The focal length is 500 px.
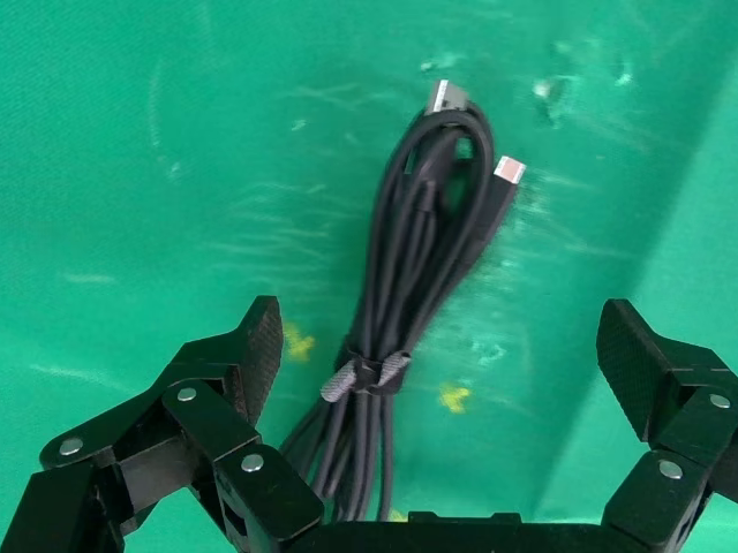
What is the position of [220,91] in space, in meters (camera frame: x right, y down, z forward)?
(-0.052, -0.065, 0.183)

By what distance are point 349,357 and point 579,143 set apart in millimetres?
112

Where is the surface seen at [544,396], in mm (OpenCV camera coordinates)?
(70, 48, 193)

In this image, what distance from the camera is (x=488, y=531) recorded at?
0.070 metres

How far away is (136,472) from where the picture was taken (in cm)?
10.1

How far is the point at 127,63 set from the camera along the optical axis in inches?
7.29

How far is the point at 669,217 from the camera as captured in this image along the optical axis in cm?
17.0

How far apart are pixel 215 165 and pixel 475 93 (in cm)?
9.7

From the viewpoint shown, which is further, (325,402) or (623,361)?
(325,402)

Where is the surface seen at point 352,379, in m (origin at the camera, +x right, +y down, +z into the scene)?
(-0.006, 0.038, 0.186)

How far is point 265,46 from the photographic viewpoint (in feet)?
0.580

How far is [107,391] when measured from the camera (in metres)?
0.218

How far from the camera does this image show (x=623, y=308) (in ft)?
0.453

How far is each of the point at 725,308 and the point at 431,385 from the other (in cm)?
11.4

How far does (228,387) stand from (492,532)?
70mm

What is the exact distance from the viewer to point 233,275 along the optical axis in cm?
19.8

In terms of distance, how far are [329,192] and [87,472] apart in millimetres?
121

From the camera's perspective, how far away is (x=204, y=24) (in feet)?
0.585
